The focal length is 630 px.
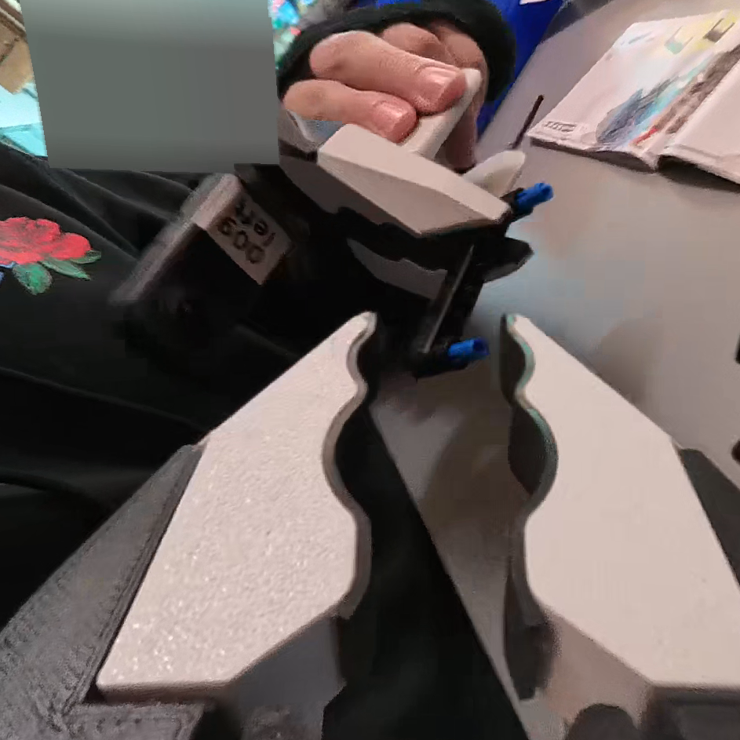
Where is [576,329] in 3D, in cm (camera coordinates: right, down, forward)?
(11.7, -2.2, 34.3)

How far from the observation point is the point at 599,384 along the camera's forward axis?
0.103m

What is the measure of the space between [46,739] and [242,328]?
35.6 cm

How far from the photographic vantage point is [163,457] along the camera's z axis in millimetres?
336

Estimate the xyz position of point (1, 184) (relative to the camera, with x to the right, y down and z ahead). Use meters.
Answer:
(-0.214, -0.109, 0.403)

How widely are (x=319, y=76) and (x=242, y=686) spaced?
0.700 feet

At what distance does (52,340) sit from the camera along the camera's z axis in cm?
32.7

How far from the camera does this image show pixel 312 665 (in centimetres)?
7.0

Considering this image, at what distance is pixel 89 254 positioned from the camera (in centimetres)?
37.8

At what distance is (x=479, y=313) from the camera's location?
436 millimetres

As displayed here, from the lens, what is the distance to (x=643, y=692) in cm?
6.0

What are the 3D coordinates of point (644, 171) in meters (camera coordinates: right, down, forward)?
(0.174, -0.124, 0.381)

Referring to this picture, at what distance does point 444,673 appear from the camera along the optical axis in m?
0.282

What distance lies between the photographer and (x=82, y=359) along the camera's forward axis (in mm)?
330
